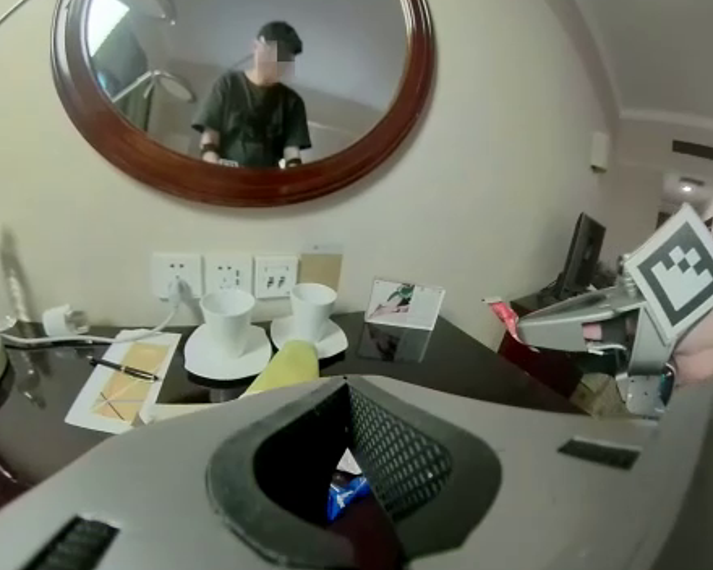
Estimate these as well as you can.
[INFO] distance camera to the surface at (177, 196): 34.0 cm
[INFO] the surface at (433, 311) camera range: 58.2 cm
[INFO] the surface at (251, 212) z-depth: 41.9 cm
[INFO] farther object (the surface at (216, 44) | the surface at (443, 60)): the surface at (443, 60)
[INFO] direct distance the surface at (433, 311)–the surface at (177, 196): 58.9 cm
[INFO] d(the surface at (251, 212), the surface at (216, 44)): 31.4 cm
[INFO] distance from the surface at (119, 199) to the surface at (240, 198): 21.7 cm
